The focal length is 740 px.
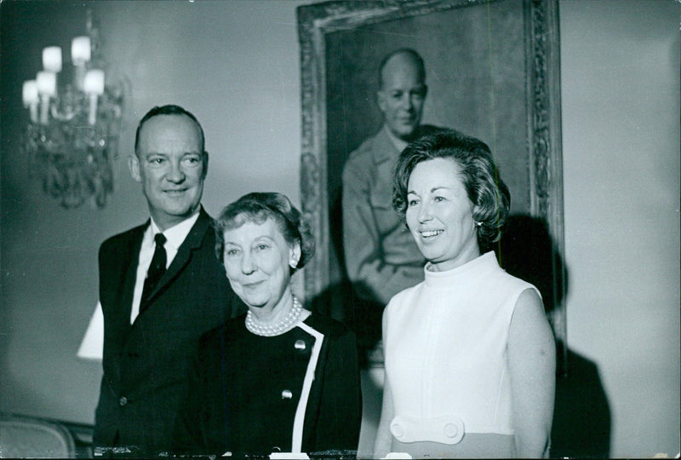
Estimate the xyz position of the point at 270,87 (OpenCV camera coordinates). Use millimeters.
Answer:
(-288, -586, 3039)

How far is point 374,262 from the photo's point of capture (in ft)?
9.71

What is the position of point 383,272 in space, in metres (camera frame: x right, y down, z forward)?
(0.17, 0.17, 2.94)

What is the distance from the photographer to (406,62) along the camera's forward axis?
9.73 feet

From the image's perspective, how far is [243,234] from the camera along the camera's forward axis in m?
2.84

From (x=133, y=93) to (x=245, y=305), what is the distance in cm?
103

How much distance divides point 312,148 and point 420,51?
1.90ft

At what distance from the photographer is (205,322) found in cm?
295

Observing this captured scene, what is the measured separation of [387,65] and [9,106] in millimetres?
1663

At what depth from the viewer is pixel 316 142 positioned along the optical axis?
3.02 m

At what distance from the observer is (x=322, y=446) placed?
2.72 meters

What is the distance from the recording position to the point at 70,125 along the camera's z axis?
320 centimetres

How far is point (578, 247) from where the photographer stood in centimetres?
279

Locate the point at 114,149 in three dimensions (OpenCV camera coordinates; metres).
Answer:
(-0.96, -0.34, 3.15)

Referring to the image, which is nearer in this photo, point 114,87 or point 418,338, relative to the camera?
point 418,338

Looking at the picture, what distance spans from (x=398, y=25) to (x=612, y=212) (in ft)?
3.65

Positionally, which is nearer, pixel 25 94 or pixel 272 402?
pixel 272 402

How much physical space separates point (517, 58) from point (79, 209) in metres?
1.92

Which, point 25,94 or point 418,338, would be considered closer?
point 418,338

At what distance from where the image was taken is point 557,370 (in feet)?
9.05

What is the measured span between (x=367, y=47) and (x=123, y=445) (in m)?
1.88
